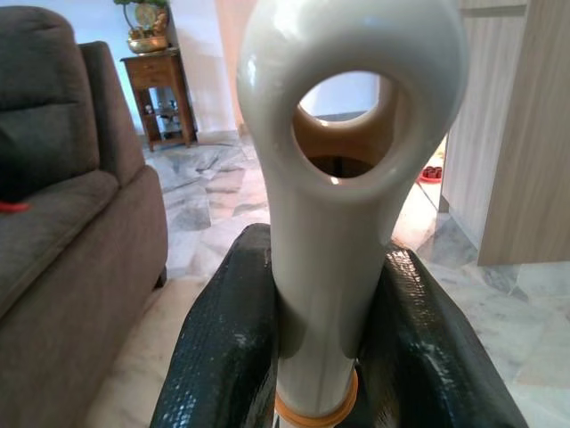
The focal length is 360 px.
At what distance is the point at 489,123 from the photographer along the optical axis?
3.607 ft

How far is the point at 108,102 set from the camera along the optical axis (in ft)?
3.183

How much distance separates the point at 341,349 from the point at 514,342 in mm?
1100

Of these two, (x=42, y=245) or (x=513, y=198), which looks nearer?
(x=42, y=245)

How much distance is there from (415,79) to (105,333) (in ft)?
3.176

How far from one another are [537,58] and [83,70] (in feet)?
3.702

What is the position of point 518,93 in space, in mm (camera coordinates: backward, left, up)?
(-948, -607, 306)

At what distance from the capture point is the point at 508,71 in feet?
3.239

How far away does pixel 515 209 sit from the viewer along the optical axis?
1.108 metres

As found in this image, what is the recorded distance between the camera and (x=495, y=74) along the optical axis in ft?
3.442

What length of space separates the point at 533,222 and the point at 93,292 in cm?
125.8

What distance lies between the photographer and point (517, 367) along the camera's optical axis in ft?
2.918

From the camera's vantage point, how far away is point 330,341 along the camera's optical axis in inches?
2.89

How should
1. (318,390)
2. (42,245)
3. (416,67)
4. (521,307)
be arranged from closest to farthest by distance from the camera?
(416,67), (318,390), (42,245), (521,307)

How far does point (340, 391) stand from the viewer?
93 mm

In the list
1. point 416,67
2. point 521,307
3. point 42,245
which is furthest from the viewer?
point 521,307

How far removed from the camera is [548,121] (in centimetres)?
97.3

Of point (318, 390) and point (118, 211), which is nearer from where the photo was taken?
point (318, 390)

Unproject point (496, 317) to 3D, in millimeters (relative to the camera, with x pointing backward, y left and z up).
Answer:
(-1027, -597, -305)

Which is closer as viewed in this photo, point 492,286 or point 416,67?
point 416,67

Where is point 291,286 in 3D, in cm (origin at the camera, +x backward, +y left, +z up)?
(-6.5, -0.1, -1.4)

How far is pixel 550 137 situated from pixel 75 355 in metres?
1.308

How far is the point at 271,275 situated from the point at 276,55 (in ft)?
0.131
